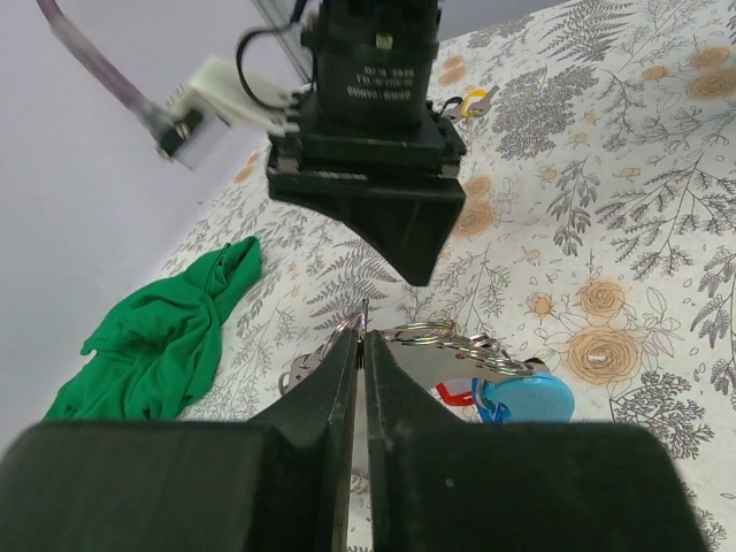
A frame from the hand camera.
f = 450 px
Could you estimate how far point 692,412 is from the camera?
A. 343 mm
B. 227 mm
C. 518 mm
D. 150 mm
B.
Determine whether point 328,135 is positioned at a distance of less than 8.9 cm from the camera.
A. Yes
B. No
B.
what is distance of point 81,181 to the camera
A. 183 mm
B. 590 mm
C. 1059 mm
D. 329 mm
B.
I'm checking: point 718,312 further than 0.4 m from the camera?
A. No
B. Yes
A.
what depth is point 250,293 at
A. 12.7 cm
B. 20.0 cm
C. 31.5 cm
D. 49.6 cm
D.
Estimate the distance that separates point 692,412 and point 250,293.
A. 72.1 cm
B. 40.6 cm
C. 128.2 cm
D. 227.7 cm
B.
